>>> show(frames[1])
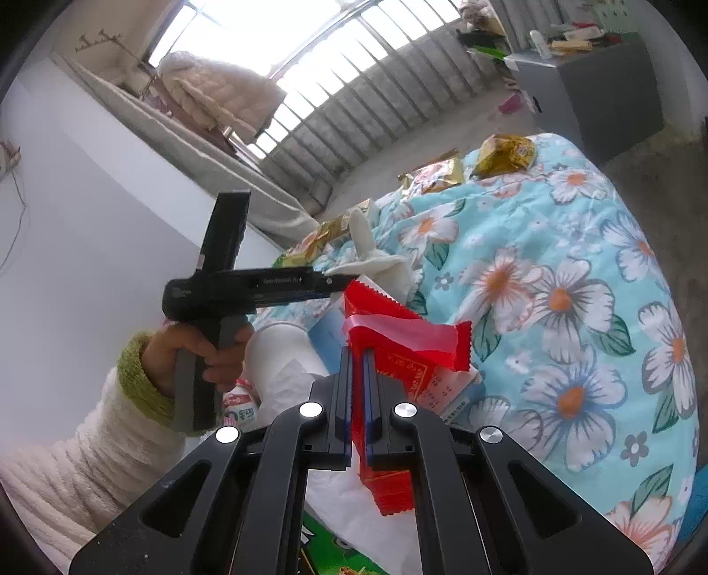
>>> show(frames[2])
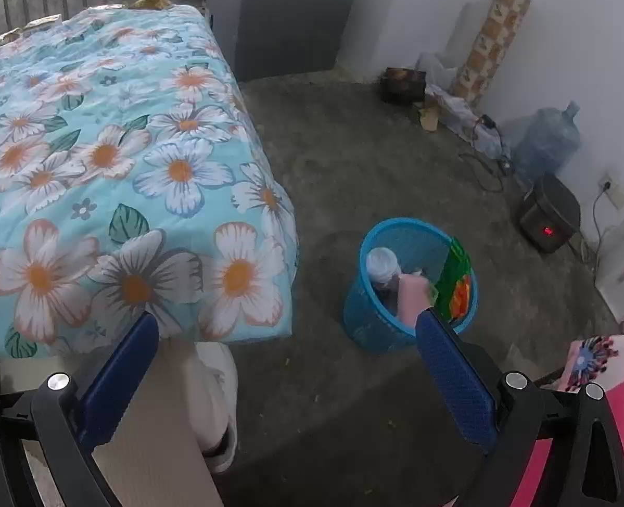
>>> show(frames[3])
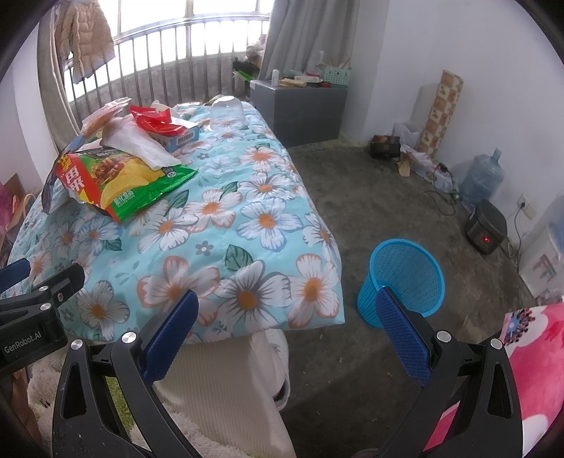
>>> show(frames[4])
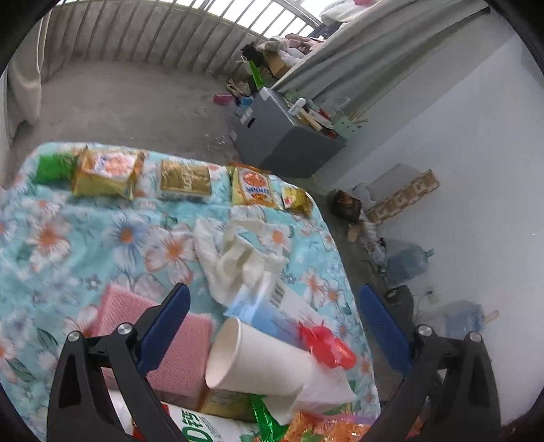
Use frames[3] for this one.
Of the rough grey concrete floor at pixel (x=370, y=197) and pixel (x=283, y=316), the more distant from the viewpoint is the rough grey concrete floor at pixel (x=370, y=197).
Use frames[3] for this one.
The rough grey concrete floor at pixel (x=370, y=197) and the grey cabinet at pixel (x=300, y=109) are 663 mm apart.
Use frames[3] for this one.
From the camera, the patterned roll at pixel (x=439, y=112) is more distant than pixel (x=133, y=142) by 843 mm.
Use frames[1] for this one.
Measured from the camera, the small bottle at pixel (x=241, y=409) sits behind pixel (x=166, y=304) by 83 mm.
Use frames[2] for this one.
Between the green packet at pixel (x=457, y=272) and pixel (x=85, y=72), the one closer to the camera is pixel (x=85, y=72).
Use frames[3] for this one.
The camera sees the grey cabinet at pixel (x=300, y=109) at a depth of 1150 mm.
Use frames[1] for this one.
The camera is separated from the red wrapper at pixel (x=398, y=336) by 122 mm.
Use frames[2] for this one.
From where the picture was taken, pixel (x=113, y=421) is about 67 mm away.
